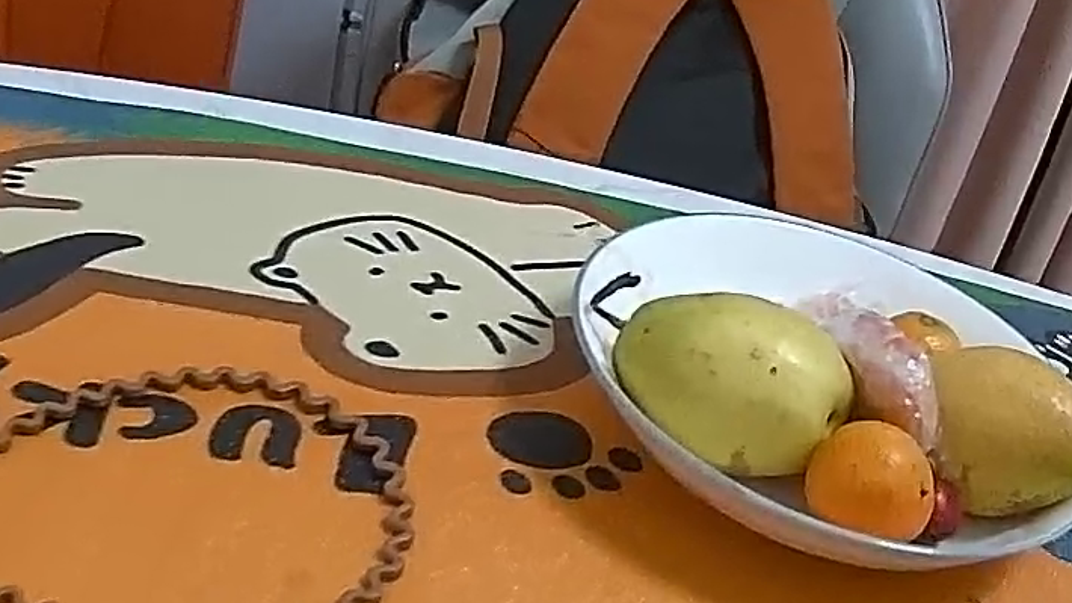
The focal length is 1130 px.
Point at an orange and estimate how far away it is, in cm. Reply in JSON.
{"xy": [870, 473], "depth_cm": 34.2}
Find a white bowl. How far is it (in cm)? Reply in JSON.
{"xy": [710, 248], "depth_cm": 46.8}
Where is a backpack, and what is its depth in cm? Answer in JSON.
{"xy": [634, 58], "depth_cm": 79.2}
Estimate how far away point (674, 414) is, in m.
0.360
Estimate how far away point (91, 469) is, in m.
0.317
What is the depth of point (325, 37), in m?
1.091
